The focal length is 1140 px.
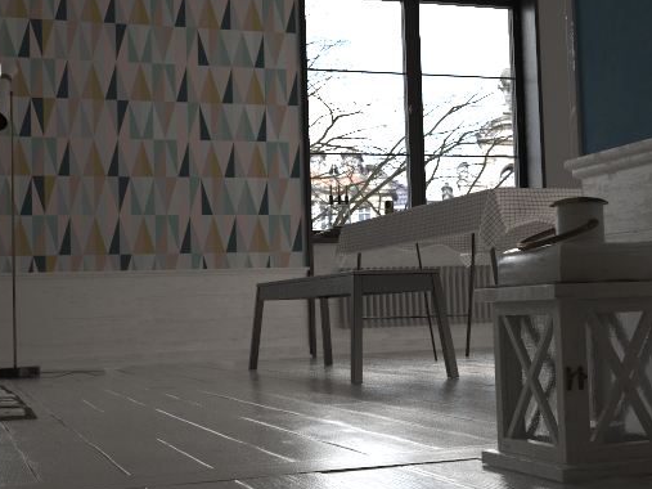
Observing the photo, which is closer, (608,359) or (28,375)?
(608,359)

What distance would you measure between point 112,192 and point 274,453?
5.06 metres

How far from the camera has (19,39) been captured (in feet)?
23.3

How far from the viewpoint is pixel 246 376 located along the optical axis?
545 cm

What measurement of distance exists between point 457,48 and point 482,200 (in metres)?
38.6

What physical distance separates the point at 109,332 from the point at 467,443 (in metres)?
5.01

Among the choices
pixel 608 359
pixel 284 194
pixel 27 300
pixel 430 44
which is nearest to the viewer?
pixel 608 359

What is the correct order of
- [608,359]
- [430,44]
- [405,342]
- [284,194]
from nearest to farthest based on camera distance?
1. [608,359]
2. [284,194]
3. [405,342]
4. [430,44]

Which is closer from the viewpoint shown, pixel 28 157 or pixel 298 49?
pixel 28 157

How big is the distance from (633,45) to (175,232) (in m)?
5.36

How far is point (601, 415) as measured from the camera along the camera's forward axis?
1.89 m

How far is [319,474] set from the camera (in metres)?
2.04

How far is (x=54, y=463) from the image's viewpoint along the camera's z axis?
235cm

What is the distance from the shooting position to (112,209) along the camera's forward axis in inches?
284

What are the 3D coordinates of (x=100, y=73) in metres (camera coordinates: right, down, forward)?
(-1.42, -1.08, 7.25)

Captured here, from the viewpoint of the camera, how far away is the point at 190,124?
7.42 m

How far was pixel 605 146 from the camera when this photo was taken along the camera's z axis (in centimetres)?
232

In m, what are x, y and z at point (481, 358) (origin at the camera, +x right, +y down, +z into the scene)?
(0.88, 0.65, 6.42)

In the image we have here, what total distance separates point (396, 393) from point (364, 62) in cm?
3800

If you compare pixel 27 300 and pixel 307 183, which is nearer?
pixel 27 300

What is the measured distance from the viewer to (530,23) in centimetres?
830

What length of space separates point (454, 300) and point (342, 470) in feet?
20.0

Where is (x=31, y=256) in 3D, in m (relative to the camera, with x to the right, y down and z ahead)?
(-1.80, 0.07, 7.05)
